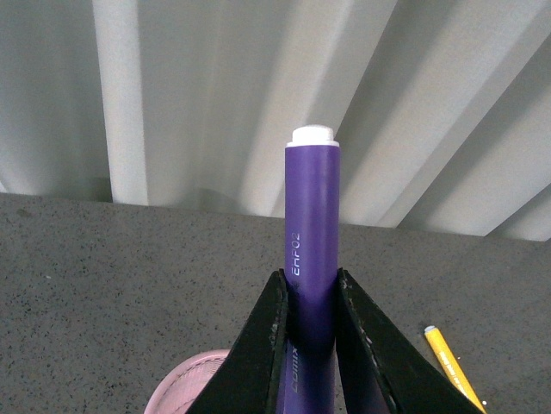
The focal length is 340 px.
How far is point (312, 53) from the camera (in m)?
0.305
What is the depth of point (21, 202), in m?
0.372
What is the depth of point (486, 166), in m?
0.457
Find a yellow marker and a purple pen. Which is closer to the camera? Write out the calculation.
Yellow marker: at (433, 335), depth ≈ 38.5 cm
Purple pen: at (312, 155), depth ≈ 8.9 cm
Compare the depths: 8.9 < 38.5
Closer: purple pen
